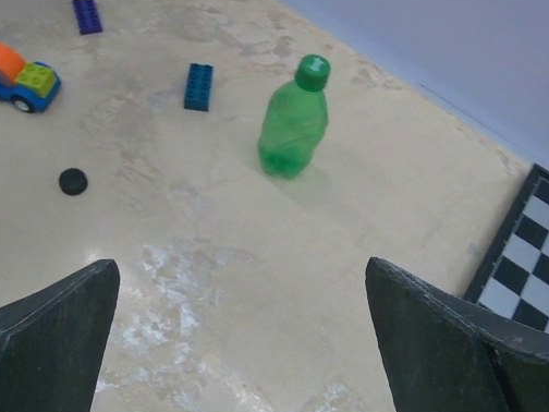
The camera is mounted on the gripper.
Should I tell a person facing the camera to turn to their right from the blue brick seen at column 198, row 85 to find the green cap seen at column 313, row 74?
no

Would a leftward sideways sweep of the gripper, in the camera's view, be the direction that could clip the blue brick seen at column 198, row 85?
yes

Measuring the gap starting at the green bottle seen at column 295, row 122 and ending at the gripper, which direction would the ruler point, from the camera's view, right or left?
left

